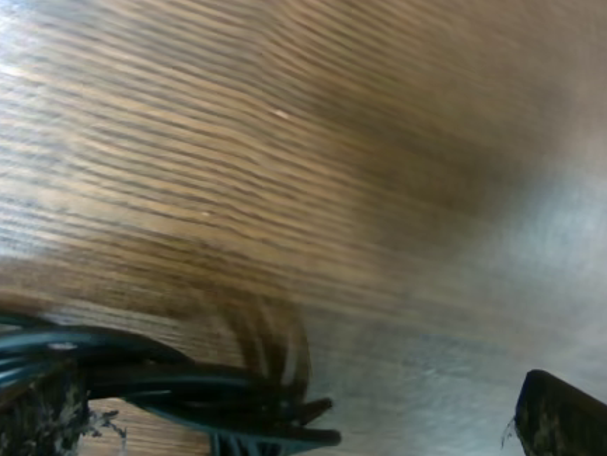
farther from lens, the point at (468, 239) or the point at (20, 108): The point at (468, 239).
depth of the point at (282, 58): 11.1 cm.
the point at (310, 169) vs the point at (468, 372) farther: The point at (468, 372).
camera depth of the point at (45, 268): 12.0 cm.
the point at (468, 372) to the point at (310, 169) dist: 9.4 cm.
the point at (480, 213) depth from viewpoint: 13.6 cm.
